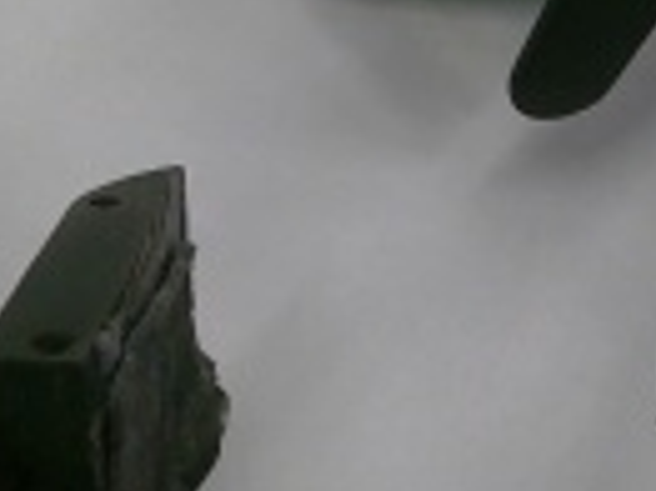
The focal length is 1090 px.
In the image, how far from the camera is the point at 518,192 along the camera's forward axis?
0.569 ft

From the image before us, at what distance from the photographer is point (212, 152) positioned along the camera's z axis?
16.2cm

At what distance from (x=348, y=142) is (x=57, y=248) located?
0.084m

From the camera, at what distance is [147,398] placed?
86 millimetres

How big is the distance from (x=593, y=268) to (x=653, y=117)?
34 millimetres

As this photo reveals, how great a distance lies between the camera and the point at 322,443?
0.147m

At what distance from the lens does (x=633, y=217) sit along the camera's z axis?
0.583 feet

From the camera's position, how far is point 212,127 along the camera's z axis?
0.537ft

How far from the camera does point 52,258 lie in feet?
0.289

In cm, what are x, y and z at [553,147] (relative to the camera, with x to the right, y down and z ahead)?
(3.7, -1.6, 17.9)

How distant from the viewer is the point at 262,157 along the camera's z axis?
0.537 ft

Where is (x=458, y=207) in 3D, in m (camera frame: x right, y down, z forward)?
(0.020, -0.006, 0.169)

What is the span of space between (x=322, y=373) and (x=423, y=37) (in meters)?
0.063

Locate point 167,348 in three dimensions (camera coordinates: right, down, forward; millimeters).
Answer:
(-13, 9, 91)

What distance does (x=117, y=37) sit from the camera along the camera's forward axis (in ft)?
0.545
